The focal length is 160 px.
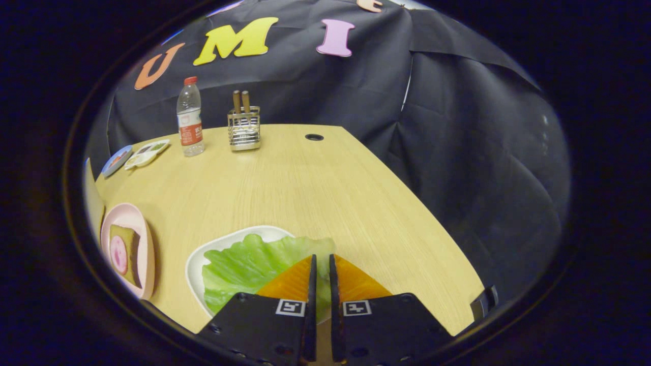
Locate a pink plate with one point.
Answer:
(145, 231)

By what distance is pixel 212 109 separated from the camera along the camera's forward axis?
0.49 meters

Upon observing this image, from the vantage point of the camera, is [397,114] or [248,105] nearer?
[248,105]

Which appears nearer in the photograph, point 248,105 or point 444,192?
point 248,105

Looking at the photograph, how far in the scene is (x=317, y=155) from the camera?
0.38 m

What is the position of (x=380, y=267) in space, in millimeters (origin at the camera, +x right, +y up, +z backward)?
(55, -102, -154)

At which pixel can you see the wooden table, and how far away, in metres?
(305,188), 0.271 metres

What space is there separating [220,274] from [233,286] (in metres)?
0.02

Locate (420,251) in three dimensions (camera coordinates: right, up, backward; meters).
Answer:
(0.121, -0.100, -0.178)

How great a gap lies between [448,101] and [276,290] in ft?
2.62

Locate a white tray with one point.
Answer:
[195,264]

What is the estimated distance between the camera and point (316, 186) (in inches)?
11.00

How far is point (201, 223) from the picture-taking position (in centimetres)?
16.3

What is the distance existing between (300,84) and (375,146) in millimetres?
526

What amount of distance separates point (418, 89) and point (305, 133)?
61.0 cm

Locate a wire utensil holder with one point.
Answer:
(244, 129)

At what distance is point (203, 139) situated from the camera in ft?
1.28

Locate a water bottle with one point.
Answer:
(189,119)

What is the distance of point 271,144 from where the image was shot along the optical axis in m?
0.40

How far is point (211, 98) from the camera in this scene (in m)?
0.45

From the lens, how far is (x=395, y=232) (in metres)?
0.21

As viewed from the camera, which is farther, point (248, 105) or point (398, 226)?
point (248, 105)

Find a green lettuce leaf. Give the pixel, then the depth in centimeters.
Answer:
(249, 269), 11.8 centimeters
